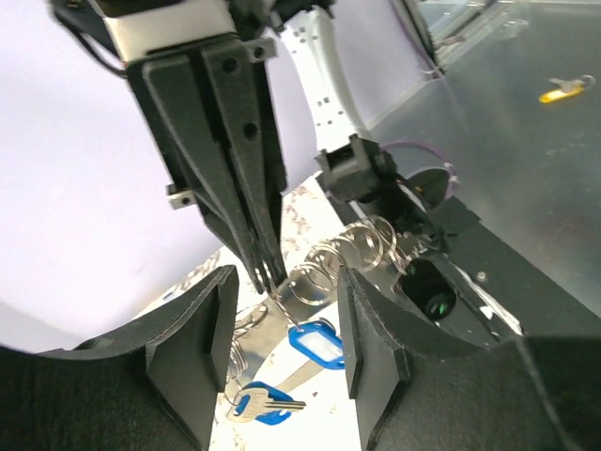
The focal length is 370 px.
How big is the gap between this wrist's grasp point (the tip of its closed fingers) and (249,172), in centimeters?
6.5

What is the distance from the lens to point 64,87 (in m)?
0.629

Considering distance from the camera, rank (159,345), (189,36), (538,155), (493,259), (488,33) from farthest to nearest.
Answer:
(488,33) > (538,155) > (493,259) > (189,36) > (159,345)

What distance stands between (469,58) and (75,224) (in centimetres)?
86.6

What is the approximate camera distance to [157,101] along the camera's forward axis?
17.5cm

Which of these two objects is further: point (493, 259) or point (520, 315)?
point (493, 259)

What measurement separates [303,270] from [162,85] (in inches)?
4.36

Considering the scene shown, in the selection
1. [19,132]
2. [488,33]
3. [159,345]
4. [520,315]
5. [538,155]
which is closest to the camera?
[159,345]

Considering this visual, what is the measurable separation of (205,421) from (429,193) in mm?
515

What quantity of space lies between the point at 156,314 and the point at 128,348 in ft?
0.079

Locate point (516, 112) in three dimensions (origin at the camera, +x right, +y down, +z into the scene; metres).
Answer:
(0.319, -0.177, 0.547)

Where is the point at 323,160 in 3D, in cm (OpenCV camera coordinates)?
(2.6, -9.3, 49.1)

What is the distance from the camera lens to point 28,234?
0.754m

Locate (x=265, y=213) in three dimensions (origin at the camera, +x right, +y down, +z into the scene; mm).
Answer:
(-20, -8, 189)

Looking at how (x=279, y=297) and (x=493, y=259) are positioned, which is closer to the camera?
(x=279, y=297)

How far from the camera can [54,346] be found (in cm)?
85.8

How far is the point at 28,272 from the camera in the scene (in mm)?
798

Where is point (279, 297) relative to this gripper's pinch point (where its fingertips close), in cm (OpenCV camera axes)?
(-0.5, 1.5, 3.5)

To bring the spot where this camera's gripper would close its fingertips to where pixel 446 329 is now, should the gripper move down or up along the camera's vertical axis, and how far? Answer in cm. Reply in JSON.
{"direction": "down", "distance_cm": 9.2}

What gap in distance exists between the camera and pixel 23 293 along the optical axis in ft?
2.696

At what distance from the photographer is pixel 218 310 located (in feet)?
0.368

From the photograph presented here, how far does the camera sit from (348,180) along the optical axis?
1.563 ft

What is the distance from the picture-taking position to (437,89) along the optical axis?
71.2 centimetres

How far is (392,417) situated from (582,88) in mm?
608

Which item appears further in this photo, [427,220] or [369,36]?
[369,36]

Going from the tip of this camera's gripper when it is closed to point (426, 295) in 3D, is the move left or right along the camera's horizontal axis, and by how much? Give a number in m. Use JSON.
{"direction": "right", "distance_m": 0.068}

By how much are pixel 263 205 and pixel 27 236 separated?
0.792m
